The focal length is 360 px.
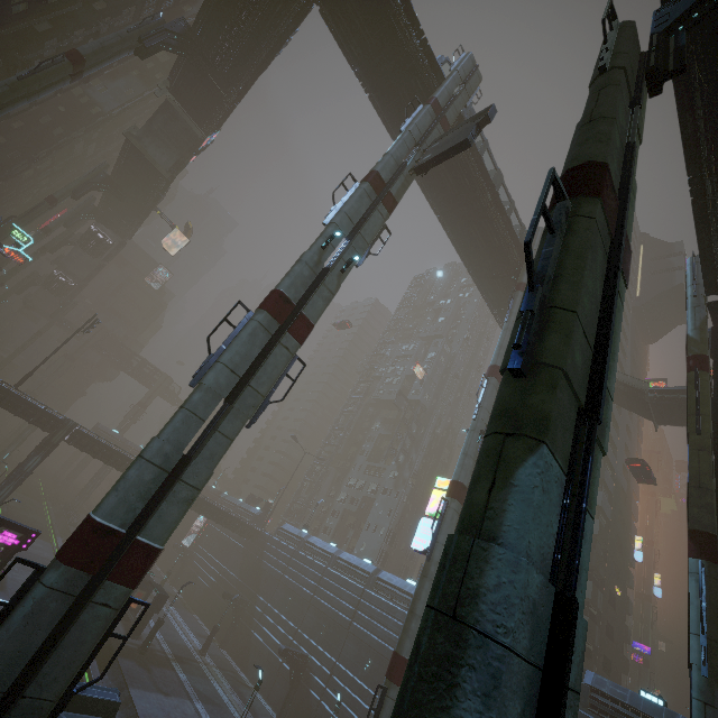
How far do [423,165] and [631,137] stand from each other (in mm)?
12350

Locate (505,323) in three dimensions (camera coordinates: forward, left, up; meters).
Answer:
(28.05, -11.44, 2.76)

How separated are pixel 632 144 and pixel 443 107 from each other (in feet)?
63.9

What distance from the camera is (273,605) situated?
40.0 meters

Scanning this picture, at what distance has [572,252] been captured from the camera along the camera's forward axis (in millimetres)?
5008

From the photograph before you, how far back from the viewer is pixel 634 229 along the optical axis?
62.8 meters

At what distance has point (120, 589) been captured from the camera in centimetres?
966

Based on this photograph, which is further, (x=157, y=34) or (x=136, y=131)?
(x=136, y=131)

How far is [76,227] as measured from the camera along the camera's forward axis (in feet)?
195

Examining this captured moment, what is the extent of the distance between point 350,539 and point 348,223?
183ft

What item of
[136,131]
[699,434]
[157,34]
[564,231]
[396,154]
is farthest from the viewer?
[136,131]

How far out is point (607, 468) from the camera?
41656 mm

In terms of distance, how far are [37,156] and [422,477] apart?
7037cm

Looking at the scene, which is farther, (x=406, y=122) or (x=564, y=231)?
(x=406, y=122)

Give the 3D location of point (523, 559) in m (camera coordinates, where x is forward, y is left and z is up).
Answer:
(3.01, -1.38, -1.68)

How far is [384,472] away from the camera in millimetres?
62062

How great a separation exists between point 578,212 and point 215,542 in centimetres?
6214

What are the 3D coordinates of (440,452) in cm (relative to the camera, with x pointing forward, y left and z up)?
(6525, -1478, -1703)

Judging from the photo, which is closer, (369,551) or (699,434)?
(699,434)

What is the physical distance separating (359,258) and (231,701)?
37003 millimetres

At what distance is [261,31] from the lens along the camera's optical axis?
27672 mm

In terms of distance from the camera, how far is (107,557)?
9.49 metres

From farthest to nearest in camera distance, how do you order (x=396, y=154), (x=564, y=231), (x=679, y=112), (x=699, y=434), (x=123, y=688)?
1. (x=123, y=688)
2. (x=396, y=154)
3. (x=699, y=434)
4. (x=679, y=112)
5. (x=564, y=231)
